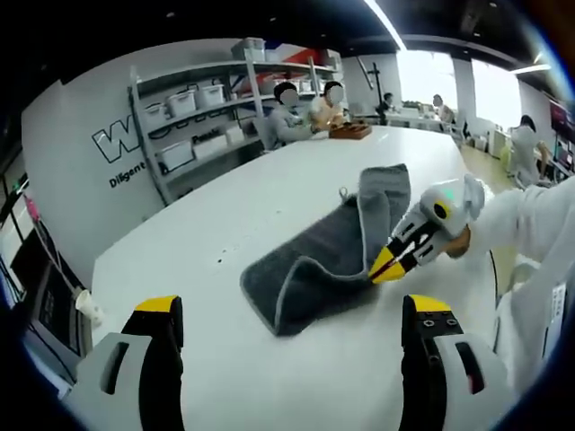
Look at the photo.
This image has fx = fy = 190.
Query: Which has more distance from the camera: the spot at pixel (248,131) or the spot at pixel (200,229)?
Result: the spot at pixel (248,131)
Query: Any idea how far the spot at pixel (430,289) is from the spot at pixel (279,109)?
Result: 1.71 meters
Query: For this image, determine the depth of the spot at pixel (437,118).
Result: 2.32 meters
